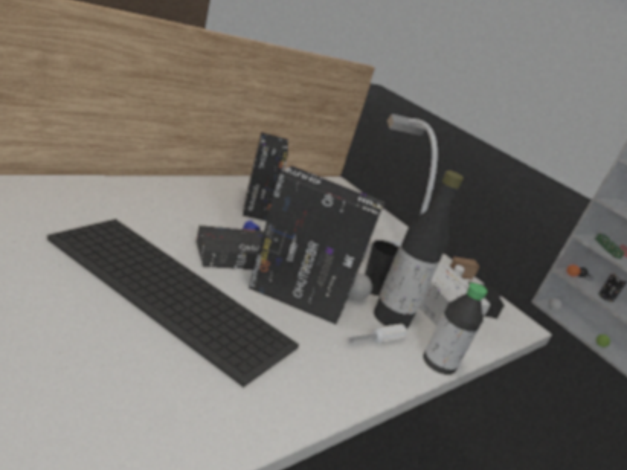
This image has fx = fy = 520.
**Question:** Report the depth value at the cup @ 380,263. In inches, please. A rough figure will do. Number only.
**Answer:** 39

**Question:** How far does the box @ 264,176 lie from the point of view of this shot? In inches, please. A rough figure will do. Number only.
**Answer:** 44

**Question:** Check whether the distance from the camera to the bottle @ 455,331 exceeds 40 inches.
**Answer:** nope

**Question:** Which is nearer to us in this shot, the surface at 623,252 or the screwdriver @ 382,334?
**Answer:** screwdriver @ 382,334

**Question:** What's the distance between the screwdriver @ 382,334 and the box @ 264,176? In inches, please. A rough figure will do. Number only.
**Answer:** 18

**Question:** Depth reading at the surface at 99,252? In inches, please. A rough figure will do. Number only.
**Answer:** 34

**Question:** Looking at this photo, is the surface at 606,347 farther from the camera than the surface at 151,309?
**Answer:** yep

